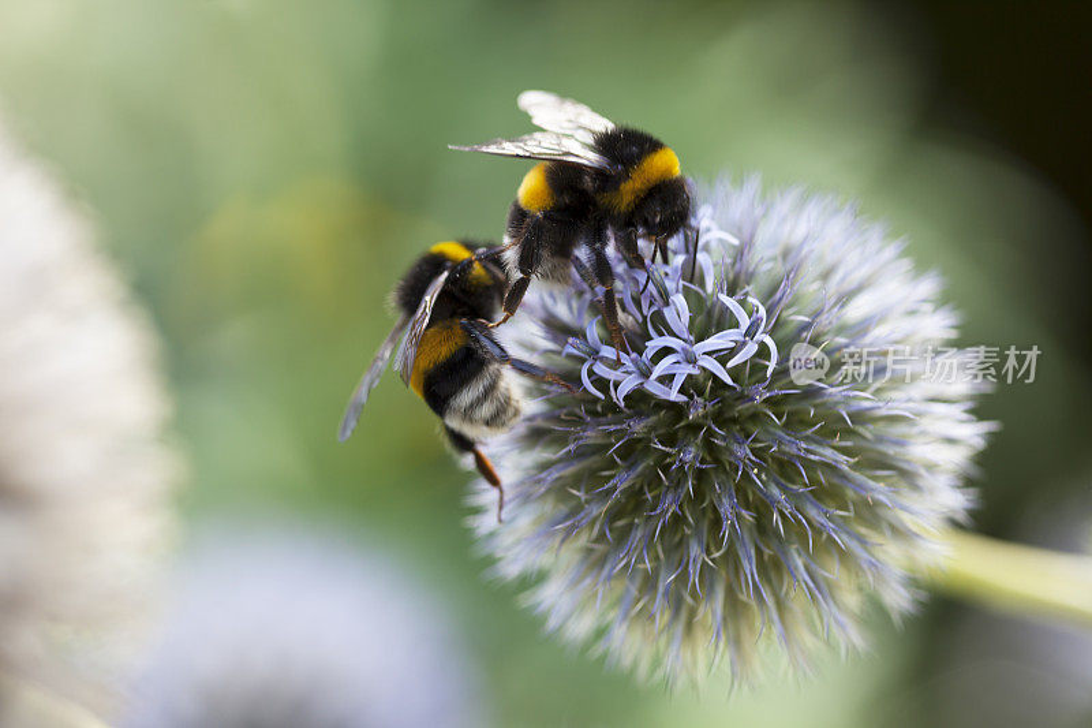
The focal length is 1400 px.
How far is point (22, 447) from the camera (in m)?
0.127
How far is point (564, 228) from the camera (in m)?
0.103
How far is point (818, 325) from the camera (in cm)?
10.7
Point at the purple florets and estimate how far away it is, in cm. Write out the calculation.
Position in the image: (733, 443)
Edges: (553, 627), (905, 262)
Apparent size = sqrt((905 - 553)^2 + (627 - 262)^2) = 507 px
Physical size: about 3.9 cm
Depth = focal length * physical size / apparent size = 1400 * 3.9 / 507 = 10.8 cm
